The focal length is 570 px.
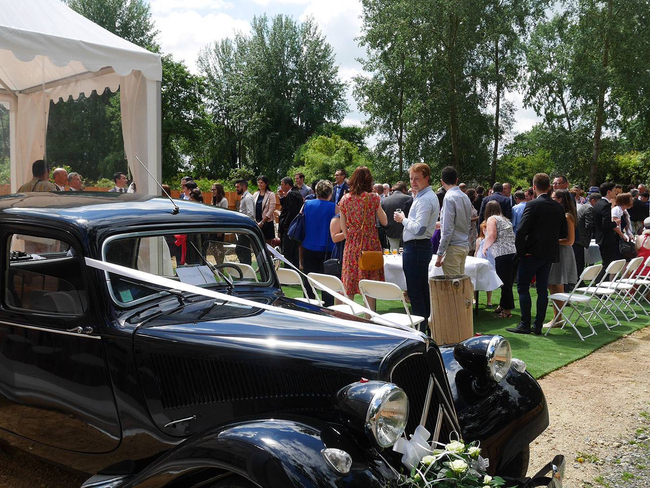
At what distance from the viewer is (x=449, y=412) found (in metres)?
2.71

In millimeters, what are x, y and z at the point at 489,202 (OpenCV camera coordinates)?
(2333, -589, 7984)

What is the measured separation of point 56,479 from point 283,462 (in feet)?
7.74

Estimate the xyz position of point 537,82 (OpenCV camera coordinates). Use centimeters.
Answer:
(1103, -835, 2910)

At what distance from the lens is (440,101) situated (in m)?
27.2

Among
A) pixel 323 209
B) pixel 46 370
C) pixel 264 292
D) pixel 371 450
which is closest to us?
pixel 371 450

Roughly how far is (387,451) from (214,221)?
1.82 meters

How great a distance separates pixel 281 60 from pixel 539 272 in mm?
39867

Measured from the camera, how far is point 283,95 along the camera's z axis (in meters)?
44.4

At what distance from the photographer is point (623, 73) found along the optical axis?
2476 centimetres

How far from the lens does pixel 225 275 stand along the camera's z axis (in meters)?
3.55

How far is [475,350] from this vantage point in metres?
3.14

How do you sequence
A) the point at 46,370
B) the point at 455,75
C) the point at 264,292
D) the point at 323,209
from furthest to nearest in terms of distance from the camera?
1. the point at 455,75
2. the point at 323,209
3. the point at 264,292
4. the point at 46,370

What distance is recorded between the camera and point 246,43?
44871 mm

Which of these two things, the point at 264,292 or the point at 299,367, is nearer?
the point at 299,367

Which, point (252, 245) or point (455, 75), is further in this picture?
point (455, 75)

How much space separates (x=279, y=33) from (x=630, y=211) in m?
36.5

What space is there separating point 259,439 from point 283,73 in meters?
44.2

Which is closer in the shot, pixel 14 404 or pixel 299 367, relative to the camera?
pixel 299 367

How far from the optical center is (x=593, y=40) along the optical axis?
2490 cm

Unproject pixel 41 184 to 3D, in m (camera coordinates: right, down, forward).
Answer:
(-3.58, -0.75, 7.39)

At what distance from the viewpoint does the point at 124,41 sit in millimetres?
6815

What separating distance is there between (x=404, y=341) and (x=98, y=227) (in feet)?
5.48
